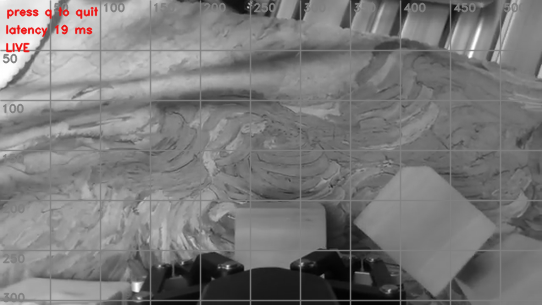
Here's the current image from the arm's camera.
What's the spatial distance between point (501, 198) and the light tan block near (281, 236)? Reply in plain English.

I'd say 181 mm.

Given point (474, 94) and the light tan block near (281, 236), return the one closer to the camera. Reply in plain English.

Looks like the light tan block near (281, 236).

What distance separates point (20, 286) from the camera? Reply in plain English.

It's roughly 294 mm from the lens.

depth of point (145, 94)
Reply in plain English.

The depth is 300 mm.

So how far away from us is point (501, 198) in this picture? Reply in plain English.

Its depth is about 302 mm.

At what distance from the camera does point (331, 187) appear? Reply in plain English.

Depth: 309 mm.

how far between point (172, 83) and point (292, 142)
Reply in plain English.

The distance is about 105 mm.

